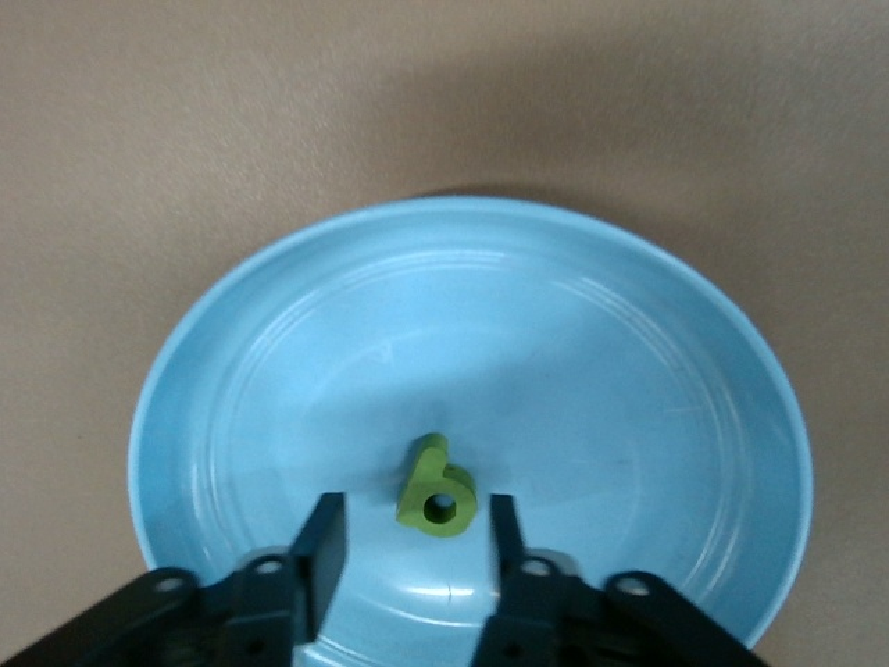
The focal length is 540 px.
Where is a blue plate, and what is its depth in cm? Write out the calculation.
Position in the image: (600, 388)
Edge pixels: (131, 454), (798, 406)
Apparent size = sqrt((798 - 131)**2 + (454 - 406)**2) = 669 px
True size ~ 18.2 cm
Distance from the camera = focal length * true size / apparent size = 540 * 18.2 / 669 = 14.7 cm
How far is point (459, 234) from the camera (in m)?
0.14
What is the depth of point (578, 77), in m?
0.14
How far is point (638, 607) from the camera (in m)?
0.10
